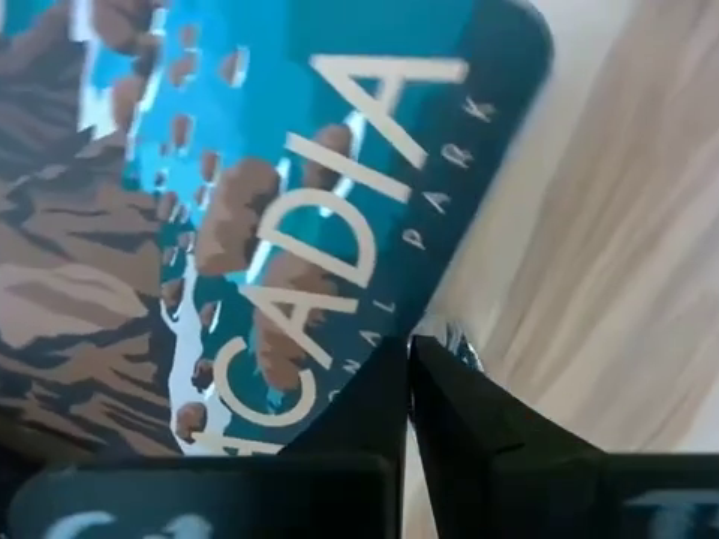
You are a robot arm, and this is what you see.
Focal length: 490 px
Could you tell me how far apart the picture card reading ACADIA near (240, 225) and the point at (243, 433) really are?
That's roughly 64 millimetres.
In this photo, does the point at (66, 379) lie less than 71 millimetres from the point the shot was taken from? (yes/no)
no
